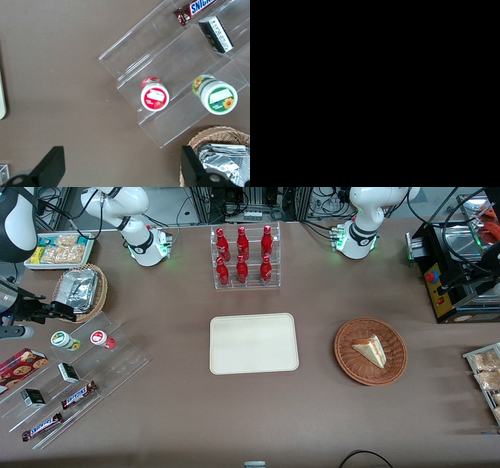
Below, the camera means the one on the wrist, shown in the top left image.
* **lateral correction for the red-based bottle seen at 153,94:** right
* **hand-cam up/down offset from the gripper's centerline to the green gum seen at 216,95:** 0.2 inches up
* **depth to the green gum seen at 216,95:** 12.6 inches
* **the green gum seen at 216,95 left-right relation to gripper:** right
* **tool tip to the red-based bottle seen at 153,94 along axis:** 9.1 inches
